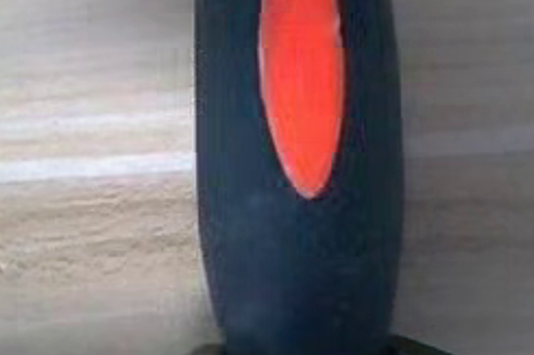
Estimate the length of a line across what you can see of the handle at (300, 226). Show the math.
Physical span ≈ 2.2 cm
Endpoints: (201, 230), (399, 223)
Span in pixels = √((399 - 201)² + (230 - 223)²) = 198 px
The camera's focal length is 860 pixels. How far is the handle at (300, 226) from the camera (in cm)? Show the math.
Depth = focal length × physical span / span in pixels = 860 × 2.2 / 198 = 9.6 cm
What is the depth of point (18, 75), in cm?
12.1
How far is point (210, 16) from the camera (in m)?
0.096
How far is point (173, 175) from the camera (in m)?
0.114
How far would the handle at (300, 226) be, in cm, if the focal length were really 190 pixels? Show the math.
Depth = focal length × physical span / span in pixels = 190 × 2.2 / 198 = 2.1 cm
